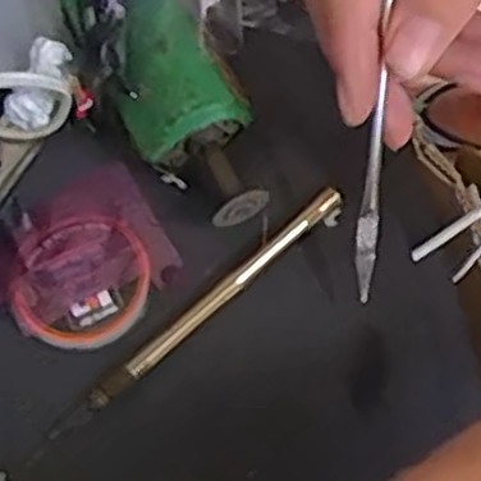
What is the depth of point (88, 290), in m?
0.30
